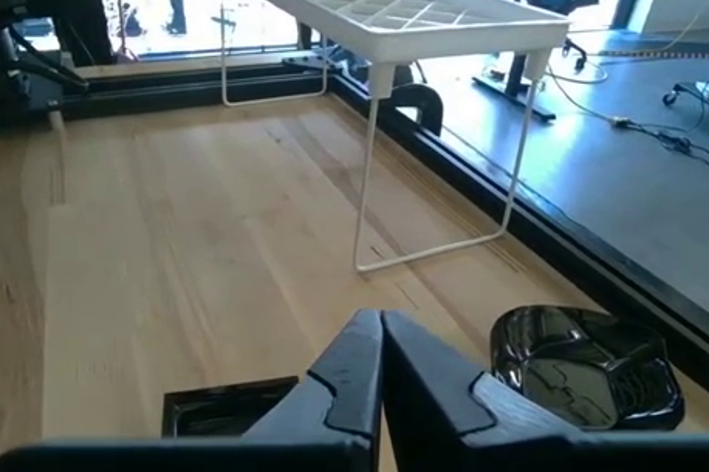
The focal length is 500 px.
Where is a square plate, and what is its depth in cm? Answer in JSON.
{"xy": [226, 412], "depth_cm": 23.0}
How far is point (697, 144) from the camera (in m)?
2.830
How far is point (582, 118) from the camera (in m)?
3.088
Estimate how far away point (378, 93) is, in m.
0.265
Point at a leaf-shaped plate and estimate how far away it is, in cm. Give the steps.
Location: (582, 369)
Endpoints: (491, 367), (672, 367)
Apparent span = 672 - 491 = 181 px
Physical span ~ 9.3 cm
Distance from the camera = focal length * physical span / apparent span = 500 * 9.3 / 181 = 25.7 cm
